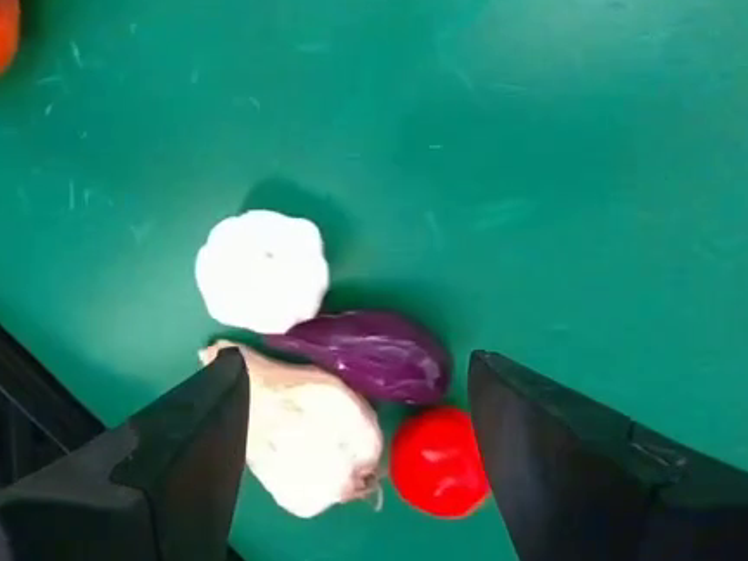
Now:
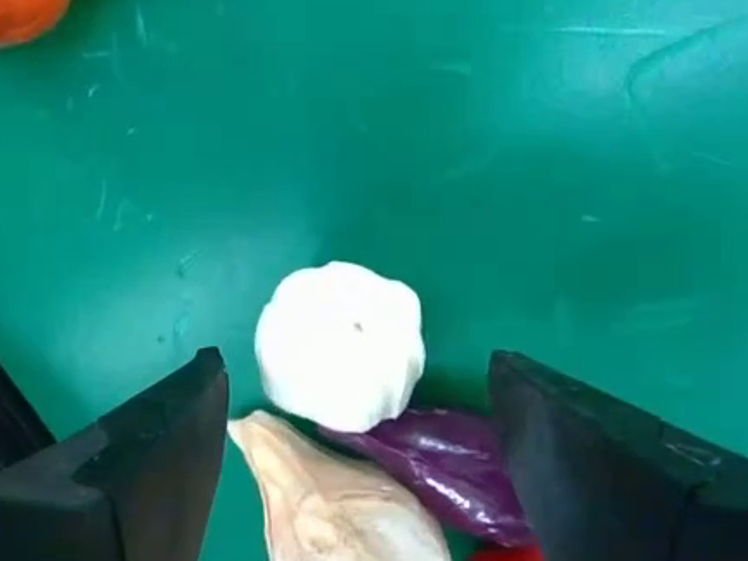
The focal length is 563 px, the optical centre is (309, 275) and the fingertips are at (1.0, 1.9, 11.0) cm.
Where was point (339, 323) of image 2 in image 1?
[258, 255]
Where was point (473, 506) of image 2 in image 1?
[383, 378]
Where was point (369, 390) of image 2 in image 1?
[287, 300]
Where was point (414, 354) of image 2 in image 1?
[321, 271]
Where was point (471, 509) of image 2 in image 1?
[382, 381]
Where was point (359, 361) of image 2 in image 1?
[276, 280]
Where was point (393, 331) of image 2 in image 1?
[302, 256]
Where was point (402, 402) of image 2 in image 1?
[315, 307]
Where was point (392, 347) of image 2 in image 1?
[301, 268]
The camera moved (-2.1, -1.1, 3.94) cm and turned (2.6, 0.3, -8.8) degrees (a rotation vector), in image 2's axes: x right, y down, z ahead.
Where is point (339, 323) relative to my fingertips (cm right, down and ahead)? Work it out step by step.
Same point in image 1: (258, 255)
Lens distortion: small
With the camera's turn undone = (258, 255) rotated by (-2.6, -0.3, 8.8) degrees = (257, 273)
Shift in x = 257 - 339 = -82 px
Pixels from centre = 257 - 309 = -52 px
Depth = (focal length · move right - pixels from centre · move ahead) / shift = (563 · (-2.1) - (-52) · 3.94) / (-82) = (-1182.3 - (-204.88)) / (-82) = -977.42 / (-82) = 11.9 cm
Right of the camera = (x - centre x) · depth / focal length = (339 - 309) · 11.9 / 563 = 0.6 cm
Down from the camera = (y - centre y) · depth / focal length = (323 - 275) · 11.9 / 563 = 1.0 cm
Offset = (right, down, depth) - fingertips = (0.6, 1.0, 11.9) - (1.0, 1.9, 11.0) = (-0.4, -0.9, 0.9) cm
Between the fingers? maybe
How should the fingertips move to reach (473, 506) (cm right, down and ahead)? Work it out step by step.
Same point in image 1: (383, 378)
Lens distortion: small
With the camera's turn undone = (383, 378) rotated by (-2.6, -0.3, 8.8) degrees = (362, 414)
Shift in x = 362 - 473 = -111 px
Pixels from centre = 362 - 309 = 53 px
Depth = (focal length · move right - pixels from centre · move ahead) / shift = (563 · (-2.1) - 53 · 3.94) / (-111) = (-1182.3 - 208.82) / (-111) = -1391.12 / (-111) = 12.5 cm
Right of the camera = (x - centre x) · depth / focal length = (473 - 309) · 12.5 / 563 = 3.6 cm
Down from the camera = (y - centre y) · depth / focal length = (506 - 275) · 12.5 / 563 = 5.1 cm
Offset = (right, down, depth) - fingertips = (3.6, 5.1, 12.5) - (1.0, 1.9, 11.0) = (2.6, 3.2, 1.5) cm
Between the fingers? no
